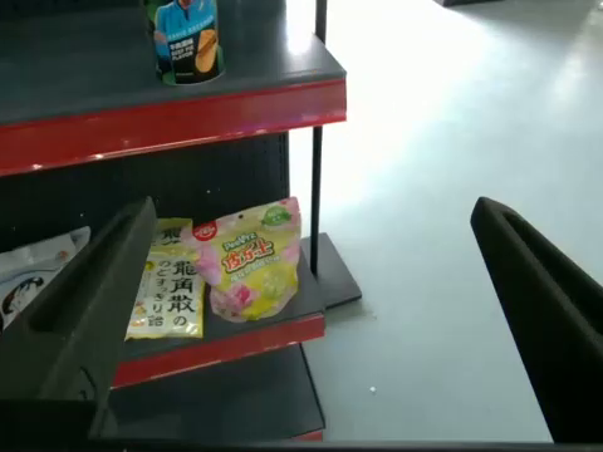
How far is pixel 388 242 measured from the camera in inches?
66.93

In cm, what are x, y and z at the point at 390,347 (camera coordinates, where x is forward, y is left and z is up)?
(137.2, -28.8, -39.9)

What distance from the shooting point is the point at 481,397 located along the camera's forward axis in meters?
1.266

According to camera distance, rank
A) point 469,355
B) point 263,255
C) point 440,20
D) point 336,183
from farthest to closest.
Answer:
point 440,20, point 336,183, point 469,355, point 263,255

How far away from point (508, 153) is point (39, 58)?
7.245 ft

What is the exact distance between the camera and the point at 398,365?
52.29 inches

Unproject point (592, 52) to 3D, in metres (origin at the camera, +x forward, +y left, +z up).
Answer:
(3.066, -2.085, 1.252)

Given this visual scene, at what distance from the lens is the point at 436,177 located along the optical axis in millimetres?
2018

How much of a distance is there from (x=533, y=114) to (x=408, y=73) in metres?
0.799

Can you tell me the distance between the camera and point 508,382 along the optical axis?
4.283 ft

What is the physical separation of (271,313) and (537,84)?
2725mm

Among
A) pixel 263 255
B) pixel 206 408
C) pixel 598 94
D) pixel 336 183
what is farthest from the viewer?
pixel 598 94

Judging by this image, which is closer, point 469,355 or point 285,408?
point 285,408

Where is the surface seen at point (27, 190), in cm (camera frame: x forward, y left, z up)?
(73.0, 50.6, 6.6)

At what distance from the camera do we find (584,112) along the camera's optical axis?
2476mm

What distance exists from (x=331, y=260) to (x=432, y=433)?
25.40 inches

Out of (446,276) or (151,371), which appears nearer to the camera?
(151,371)

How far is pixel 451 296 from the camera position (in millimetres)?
1522

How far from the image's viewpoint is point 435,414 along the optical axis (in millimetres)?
1223

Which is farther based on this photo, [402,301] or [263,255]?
[402,301]

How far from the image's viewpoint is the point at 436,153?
7.082ft

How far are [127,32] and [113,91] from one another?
0.570 ft

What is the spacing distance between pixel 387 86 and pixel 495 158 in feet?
2.832
